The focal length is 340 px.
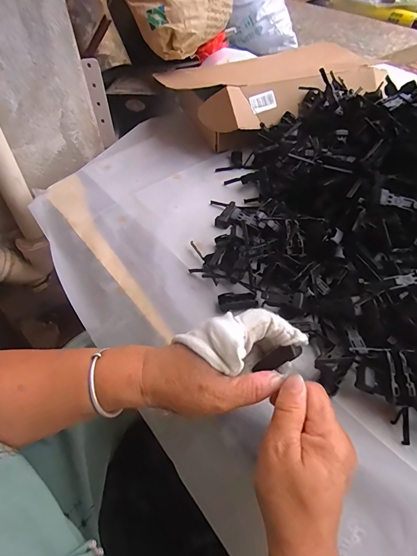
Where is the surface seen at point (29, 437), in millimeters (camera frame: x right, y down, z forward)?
(-158, 135, 303)

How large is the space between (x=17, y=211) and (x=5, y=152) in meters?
0.140

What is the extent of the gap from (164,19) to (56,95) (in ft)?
0.902

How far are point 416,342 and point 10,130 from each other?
2.246ft

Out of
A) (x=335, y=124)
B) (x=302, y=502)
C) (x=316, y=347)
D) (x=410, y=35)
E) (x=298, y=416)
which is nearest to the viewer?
(x=302, y=502)

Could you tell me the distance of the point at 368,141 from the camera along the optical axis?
0.481 meters

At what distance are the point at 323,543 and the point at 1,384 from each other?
262 mm

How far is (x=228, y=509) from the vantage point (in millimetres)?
329

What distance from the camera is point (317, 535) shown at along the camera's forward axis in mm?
243

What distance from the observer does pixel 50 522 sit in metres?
0.271

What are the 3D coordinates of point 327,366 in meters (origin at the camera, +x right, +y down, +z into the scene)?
(0.115, 0.083, 0.360)

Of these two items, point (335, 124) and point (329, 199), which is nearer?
point (329, 199)

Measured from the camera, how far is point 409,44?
3.615ft

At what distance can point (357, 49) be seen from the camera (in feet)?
3.622

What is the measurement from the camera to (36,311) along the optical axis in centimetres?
93.3

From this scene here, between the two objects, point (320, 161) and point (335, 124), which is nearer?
point (320, 161)

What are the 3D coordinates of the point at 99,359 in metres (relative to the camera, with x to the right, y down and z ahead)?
(-0.099, 0.069, 0.305)

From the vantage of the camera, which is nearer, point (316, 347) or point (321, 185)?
point (316, 347)

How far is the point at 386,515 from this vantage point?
306 millimetres

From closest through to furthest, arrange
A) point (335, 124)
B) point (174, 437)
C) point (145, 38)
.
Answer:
point (174, 437)
point (335, 124)
point (145, 38)

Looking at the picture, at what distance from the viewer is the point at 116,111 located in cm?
73.4

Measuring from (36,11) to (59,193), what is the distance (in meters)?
0.292

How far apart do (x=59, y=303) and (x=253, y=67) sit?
799mm
